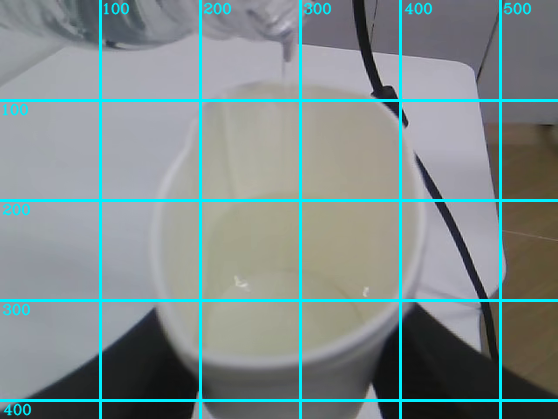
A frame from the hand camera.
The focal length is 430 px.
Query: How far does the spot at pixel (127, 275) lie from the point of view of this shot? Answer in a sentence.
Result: The camera is 0.321 metres from the spot at pixel (127, 275).
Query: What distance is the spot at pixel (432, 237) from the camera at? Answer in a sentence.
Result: Its depth is about 0.346 metres.
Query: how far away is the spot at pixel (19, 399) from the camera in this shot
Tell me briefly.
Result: Roughly 0.251 metres.
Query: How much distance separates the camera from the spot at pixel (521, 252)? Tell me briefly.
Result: 1.187 metres, roughly.
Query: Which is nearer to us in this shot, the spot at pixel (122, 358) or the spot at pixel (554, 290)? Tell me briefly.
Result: Going with the spot at pixel (122, 358).
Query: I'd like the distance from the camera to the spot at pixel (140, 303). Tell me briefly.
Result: Maybe 0.301 metres.
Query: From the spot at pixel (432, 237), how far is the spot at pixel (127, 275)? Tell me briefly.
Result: Approximately 0.239 metres.
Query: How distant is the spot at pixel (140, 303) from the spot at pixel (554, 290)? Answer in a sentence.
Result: They're about 1.129 metres apart.
